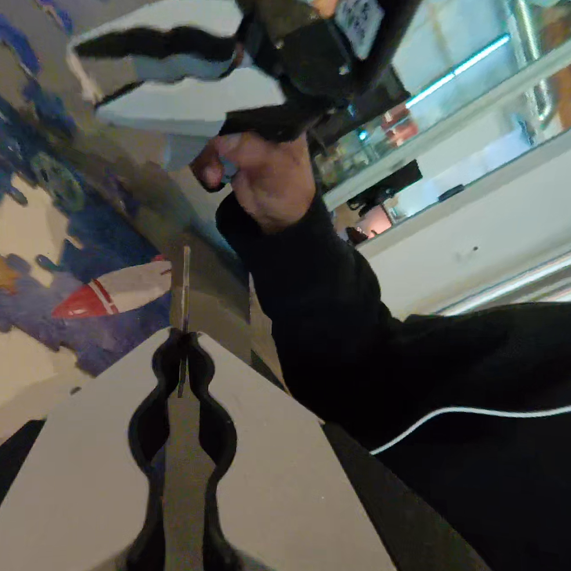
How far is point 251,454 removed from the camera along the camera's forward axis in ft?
0.28

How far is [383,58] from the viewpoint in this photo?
316 millimetres

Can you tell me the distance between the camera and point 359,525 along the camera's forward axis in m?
0.07

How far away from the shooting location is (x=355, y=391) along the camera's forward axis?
0.44 metres

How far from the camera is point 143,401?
94mm

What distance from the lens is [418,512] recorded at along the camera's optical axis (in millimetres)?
76

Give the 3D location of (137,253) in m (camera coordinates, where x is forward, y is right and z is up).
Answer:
(0.273, -0.088, 0.017)

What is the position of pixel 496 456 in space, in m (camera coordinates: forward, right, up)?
(0.311, 0.131, -0.112)

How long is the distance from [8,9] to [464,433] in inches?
15.33

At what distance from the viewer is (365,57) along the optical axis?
0.32 meters

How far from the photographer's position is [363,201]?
195.44 inches

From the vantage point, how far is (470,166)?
4756 millimetres

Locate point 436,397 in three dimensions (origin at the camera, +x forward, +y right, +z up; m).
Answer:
(0.394, 0.118, -0.094)

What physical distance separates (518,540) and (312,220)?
0.26 meters
